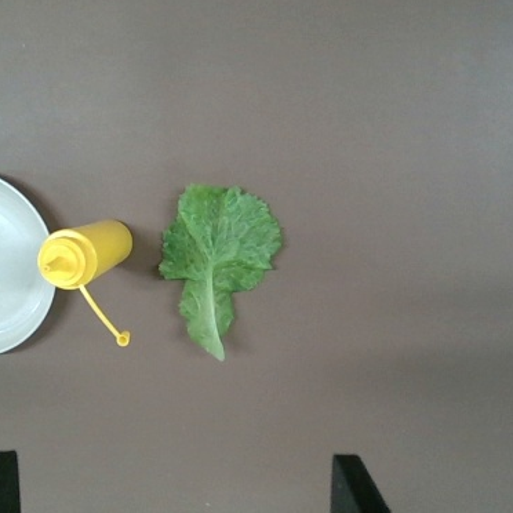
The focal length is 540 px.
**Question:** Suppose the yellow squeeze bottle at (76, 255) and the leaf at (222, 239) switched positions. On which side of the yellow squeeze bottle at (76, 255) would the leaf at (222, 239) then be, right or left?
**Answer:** left

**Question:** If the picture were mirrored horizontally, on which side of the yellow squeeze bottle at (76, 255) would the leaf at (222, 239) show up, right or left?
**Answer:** left

